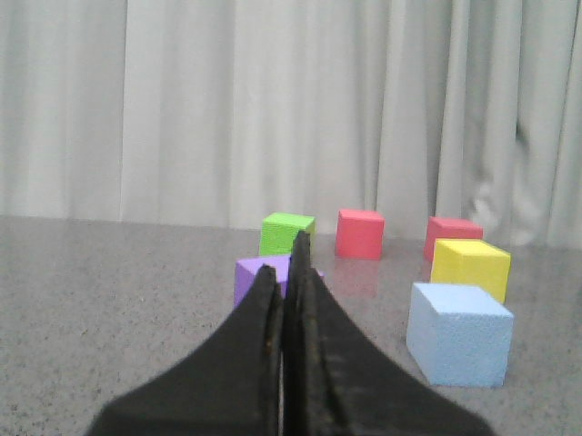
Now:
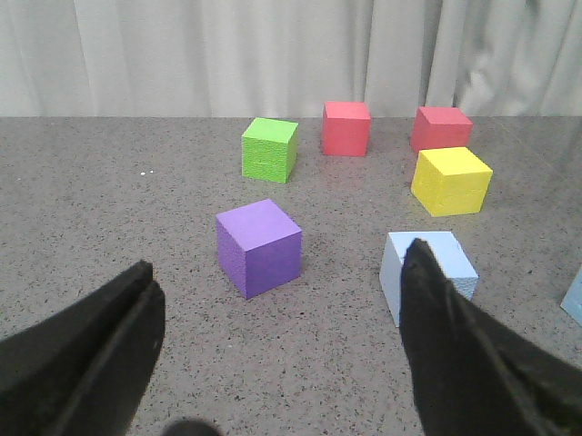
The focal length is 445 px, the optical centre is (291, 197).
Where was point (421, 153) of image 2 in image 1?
[437, 242]
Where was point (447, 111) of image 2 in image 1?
[457, 221]
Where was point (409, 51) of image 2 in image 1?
[416, 175]
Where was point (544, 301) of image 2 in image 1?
out of view
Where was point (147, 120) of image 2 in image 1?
[168, 225]
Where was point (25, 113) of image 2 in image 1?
[53, 215]
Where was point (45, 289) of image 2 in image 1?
[46, 330]
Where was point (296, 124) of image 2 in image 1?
[313, 219]
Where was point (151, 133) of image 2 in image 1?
[171, 233]
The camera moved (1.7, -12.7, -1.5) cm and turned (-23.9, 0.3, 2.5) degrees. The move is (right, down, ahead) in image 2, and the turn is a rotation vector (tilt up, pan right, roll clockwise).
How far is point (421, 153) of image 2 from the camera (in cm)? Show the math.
Match in image 1: (437, 242)
Lens distortion: small
With the camera's turn undone = (437, 242) rotated by (23.9, -0.3, -2.5) degrees = (439, 45)
Disparity in y = 45 - 153 = -108 px
Pixels from centre = 45 - 197 = -152 px
Depth = (focal length · move down - pixels from centre · move ahead) / disparity = (445 · (-12.7) - (-152) · (-1.5)) / (-108) = (-5651.5 - 228) / (-108) = -5879.5 / (-108) = 54.4 cm
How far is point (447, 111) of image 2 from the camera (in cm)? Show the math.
Match in image 1: (457, 221)
Lens distortion: small
With the camera's turn undone = (457, 221) rotated by (23.9, -0.3, -2.5) degrees = (463, 20)
Disparity in y = 20 - 111 = -91 px
Pixels from centre = 20 - 197 = -177 px
Depth = (focal length · move down - pixels from centre · move ahead) / disparity = (445 · (-12.7) - (-177) · (-1.5)) / (-91) = (-5651.5 - 265.5) / (-91) = -5917 / (-91) = 65.0 cm
